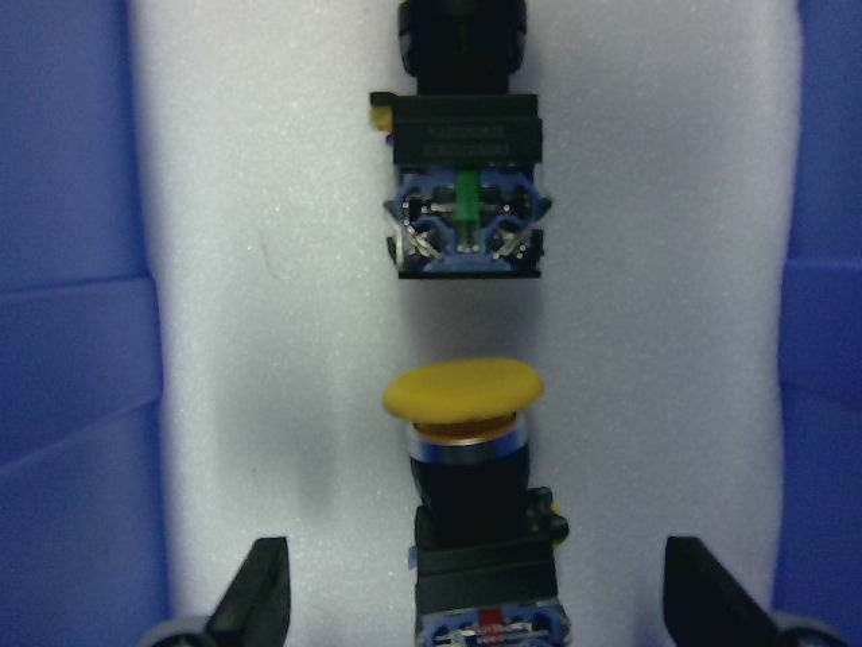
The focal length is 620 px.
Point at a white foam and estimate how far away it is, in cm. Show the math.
Pixel: (648, 324)
Opposite edges: (163, 323), (776, 323)
Apparent size = 776 - 163 = 613 px
Actual size: about 16.6 cm
Depth = focal length * actual size / apparent size = 620 * 16.6 / 613 = 16.8 cm
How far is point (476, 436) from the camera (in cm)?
14.3
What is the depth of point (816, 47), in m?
0.155
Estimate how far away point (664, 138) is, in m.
0.165
